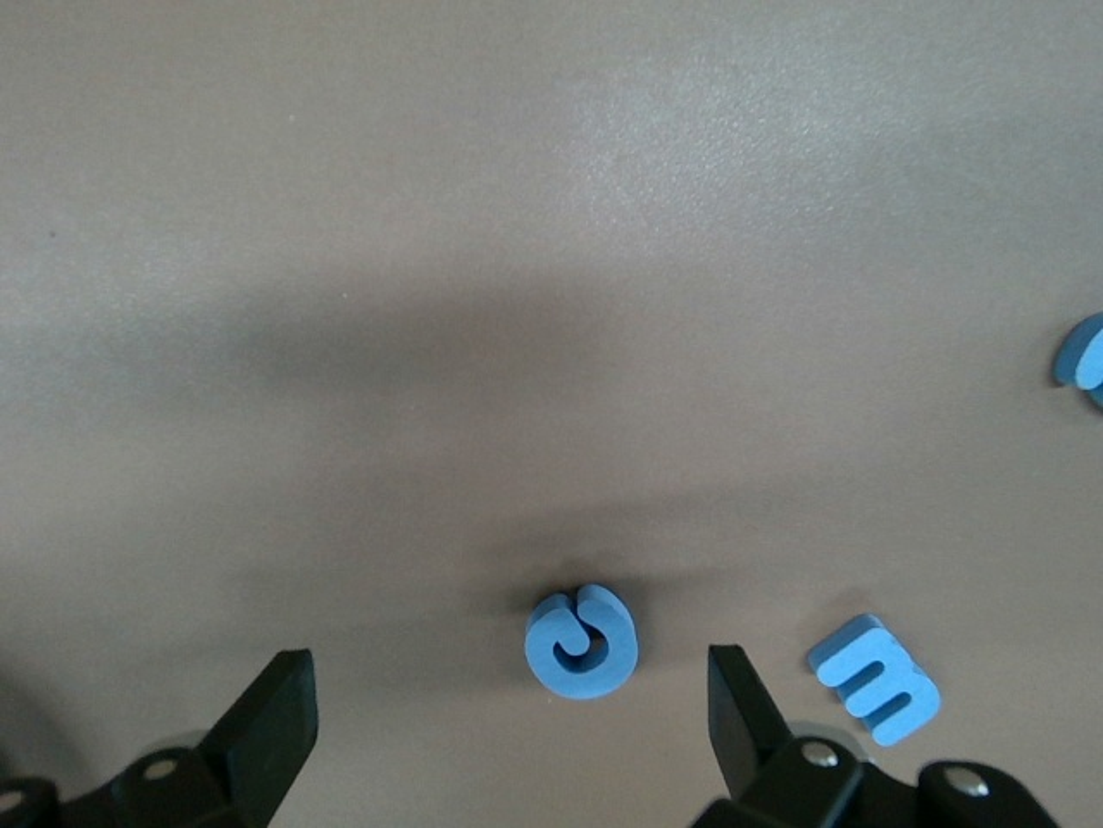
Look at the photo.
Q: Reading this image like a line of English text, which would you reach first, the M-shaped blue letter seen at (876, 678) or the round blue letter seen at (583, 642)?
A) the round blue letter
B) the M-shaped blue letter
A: A) the round blue letter
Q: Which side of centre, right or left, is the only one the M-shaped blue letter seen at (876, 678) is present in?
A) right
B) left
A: A) right
